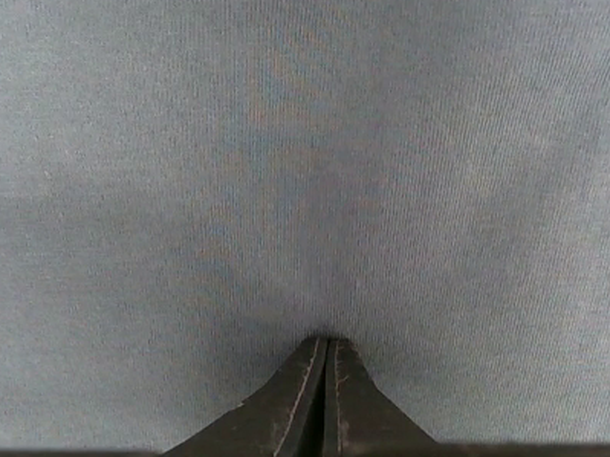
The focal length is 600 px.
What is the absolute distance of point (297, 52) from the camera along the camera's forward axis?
0.130 m

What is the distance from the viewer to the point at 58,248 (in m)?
0.145

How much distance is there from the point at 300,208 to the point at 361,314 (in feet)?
0.100

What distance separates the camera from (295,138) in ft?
0.445

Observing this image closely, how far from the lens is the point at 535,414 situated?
155mm

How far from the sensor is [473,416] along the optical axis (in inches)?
6.12

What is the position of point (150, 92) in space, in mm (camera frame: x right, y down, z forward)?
(-33, -29, 134)

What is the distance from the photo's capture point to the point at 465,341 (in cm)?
14.9

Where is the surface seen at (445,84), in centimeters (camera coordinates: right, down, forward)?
(3.1, -3.1, 13.1)

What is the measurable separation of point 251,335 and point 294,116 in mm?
55

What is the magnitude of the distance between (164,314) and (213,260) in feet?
0.062

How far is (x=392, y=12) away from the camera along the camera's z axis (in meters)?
0.127

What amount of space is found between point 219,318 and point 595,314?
9.5cm

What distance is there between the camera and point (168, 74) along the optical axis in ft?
0.434

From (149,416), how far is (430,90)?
10.8cm

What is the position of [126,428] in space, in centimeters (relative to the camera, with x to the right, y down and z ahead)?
(-4.8, 5.4, 15.9)

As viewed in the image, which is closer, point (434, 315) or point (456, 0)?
point (456, 0)

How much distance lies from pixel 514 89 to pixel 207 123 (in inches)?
2.67

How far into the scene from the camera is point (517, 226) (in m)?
0.140
